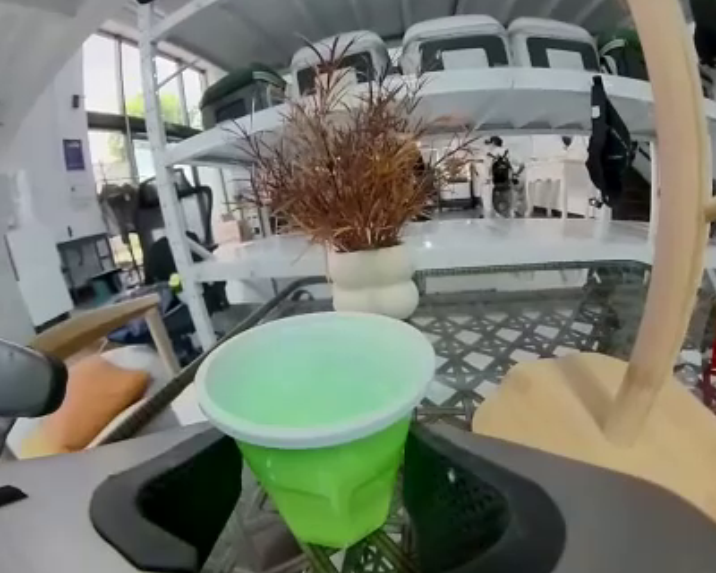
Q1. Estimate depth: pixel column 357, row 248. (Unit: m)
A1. Approximately 0.259 meters.

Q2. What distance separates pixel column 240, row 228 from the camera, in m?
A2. It's about 5.053 meters away.

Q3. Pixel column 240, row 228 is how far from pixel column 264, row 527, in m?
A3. That's roughly 5.609 meters.

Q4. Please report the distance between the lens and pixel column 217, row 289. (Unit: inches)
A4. Estimated at 46.5 inches.

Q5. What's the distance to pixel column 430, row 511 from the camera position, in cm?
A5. Maybe 6.9 centimeters.

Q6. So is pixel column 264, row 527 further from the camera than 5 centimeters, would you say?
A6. Yep

